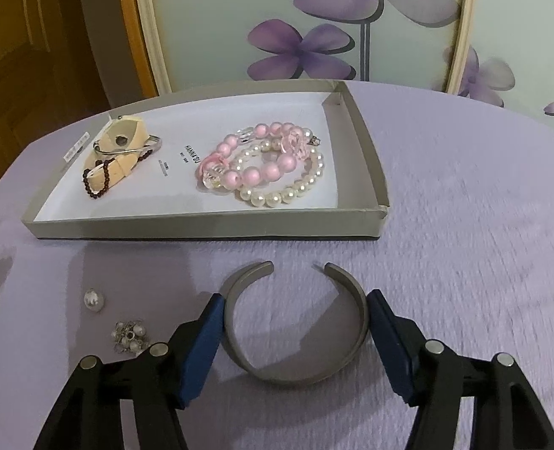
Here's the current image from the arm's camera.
1. Could you estimate how far the table seen at column 488, row 252 is from the camera?
128 mm
2. closer to camera: the spot at pixel column 272, row 370 or the tray seen at column 212, row 226?
the spot at pixel column 272, row 370
3. Please compute the straight-line distance between the table seen at column 488, row 252 and the tray seen at column 212, row 226.
174 mm
4. Q: distance between the spot at pixel column 351, row 362 and the spot at pixel column 299, row 129?
162 mm
5. Which is the more faraway one, the spot at pixel column 299, row 129 or the spot at pixel column 349, row 271?
the spot at pixel column 299, row 129
